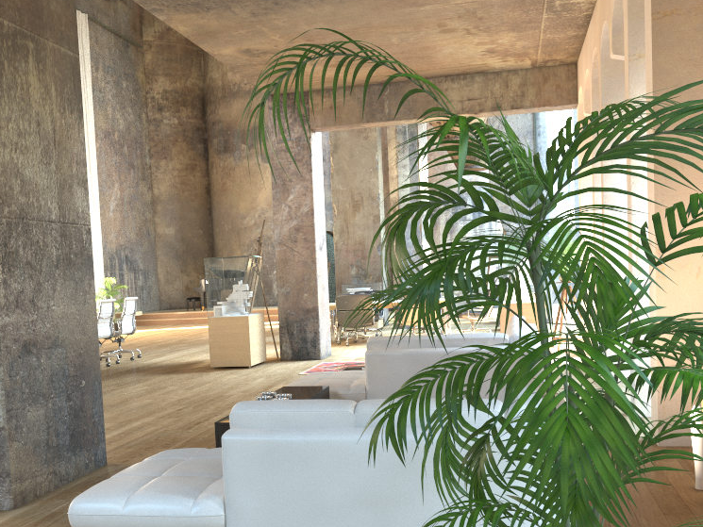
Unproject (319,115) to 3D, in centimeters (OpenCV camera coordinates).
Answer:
(-46, -209, 1201)

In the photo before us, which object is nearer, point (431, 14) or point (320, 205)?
point (431, 14)

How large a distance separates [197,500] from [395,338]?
135 inches

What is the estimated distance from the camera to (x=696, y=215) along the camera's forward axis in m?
1.97

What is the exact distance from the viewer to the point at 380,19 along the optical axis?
8903mm

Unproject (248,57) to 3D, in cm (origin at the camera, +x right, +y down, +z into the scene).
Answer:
(-123, -244, 1009)

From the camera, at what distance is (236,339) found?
1128cm

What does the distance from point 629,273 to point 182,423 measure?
19.1 feet

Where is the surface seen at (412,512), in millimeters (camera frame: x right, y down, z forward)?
(232, 936, 3063)

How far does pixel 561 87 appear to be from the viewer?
11394 millimetres

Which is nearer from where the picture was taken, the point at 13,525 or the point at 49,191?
the point at 13,525

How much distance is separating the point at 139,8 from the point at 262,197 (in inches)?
288

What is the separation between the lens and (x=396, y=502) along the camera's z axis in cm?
307

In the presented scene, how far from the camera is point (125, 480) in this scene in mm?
3546

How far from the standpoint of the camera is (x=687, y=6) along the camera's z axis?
5.47 meters

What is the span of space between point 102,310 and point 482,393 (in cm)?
777

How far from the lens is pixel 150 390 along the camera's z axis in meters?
9.34

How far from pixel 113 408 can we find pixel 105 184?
16.9 metres

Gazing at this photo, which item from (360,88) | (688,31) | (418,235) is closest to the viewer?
(688,31)

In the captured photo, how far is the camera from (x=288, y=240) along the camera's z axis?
1209 cm

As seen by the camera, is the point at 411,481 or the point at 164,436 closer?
the point at 411,481

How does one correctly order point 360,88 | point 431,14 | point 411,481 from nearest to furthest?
point 411,481 → point 431,14 → point 360,88

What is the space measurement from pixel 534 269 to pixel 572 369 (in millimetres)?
436
